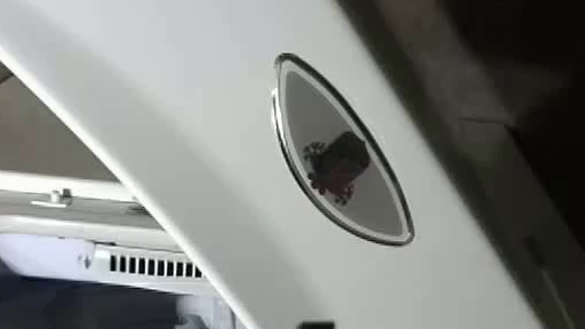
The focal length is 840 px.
Question: What depth does the camera see the surface at (137,286) at?
(A) 0.8 m (B) 0.4 m (C) 0.1 m (D) 0.2 m
Answer: (A) 0.8 m

Question: Is the surface at (418,126) farther from the camera than the surface at (450,41)?
(A) Yes (B) No
Answer: (B) No

Question: depth from camera for the surface at (565,144)
(A) 0.7 m (B) 4.3 m (C) 1.3 m (D) 2.3 m
Answer: (C) 1.3 m

